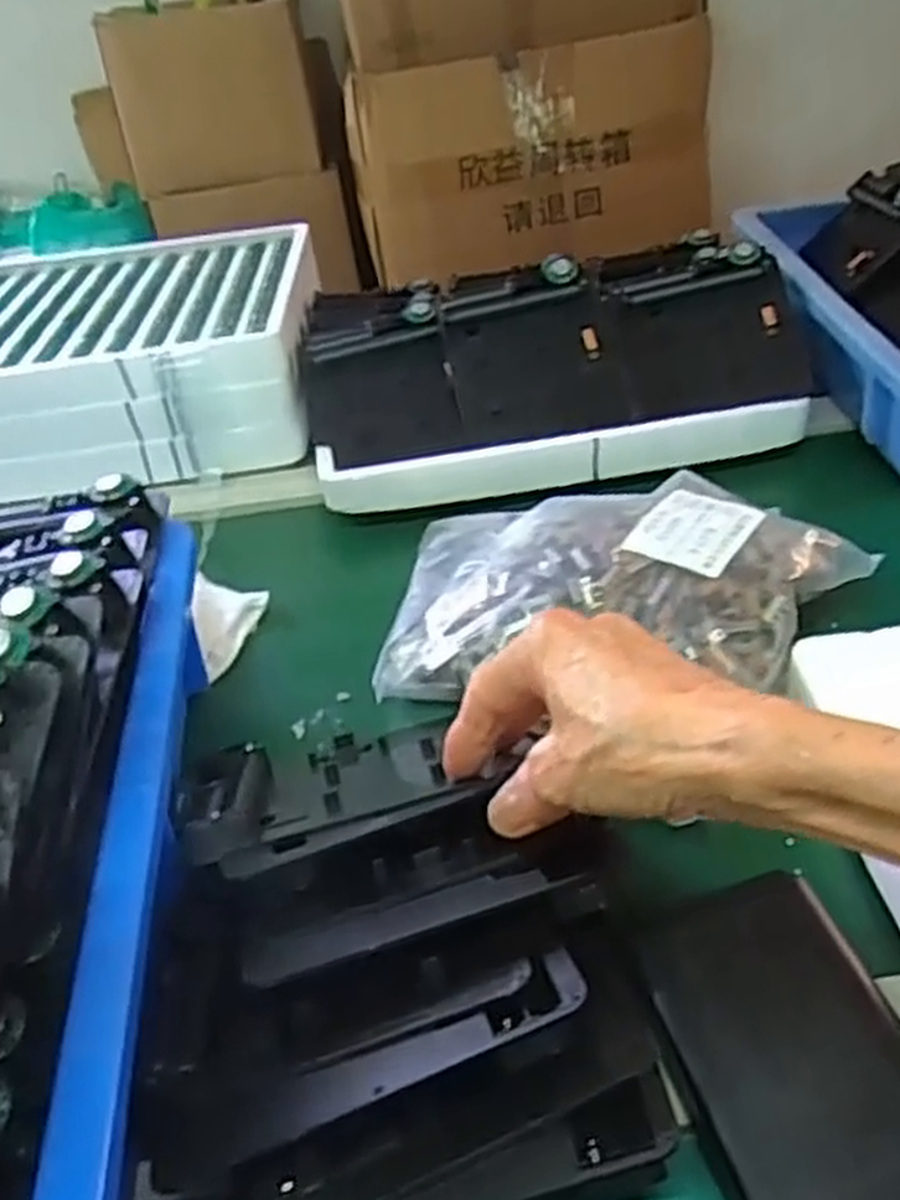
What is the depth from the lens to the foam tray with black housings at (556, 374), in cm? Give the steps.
Edges: (306, 416), (807, 335)
Actual size across the line of sight ≈ 35.9 cm
Size in pixels = sqrt((807 - 306)^2 + (416 - 335)^2) = 508 px
Focal length ≈ 980 px
Distance from the camera = focal length * actual size / size in pixels = 980 * 35.9 / 508 = 69.3 cm
